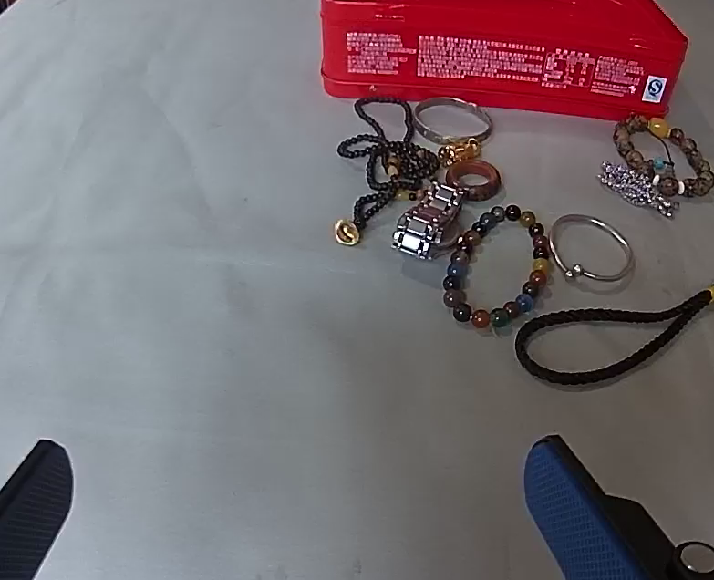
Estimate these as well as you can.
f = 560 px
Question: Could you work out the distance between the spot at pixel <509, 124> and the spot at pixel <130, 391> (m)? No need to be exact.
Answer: 0.27

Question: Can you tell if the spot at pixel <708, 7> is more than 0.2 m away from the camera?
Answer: yes

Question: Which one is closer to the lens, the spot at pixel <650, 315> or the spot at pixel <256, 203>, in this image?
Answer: spot at pixel <650, 315>

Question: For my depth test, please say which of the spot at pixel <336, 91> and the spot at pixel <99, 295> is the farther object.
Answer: spot at pixel <336, 91>

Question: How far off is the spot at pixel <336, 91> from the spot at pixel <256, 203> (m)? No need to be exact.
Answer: 0.11

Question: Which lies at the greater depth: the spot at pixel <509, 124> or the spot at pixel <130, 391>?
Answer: spot at pixel <509, 124>

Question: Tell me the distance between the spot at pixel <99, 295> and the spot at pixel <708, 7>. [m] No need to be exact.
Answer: 0.78

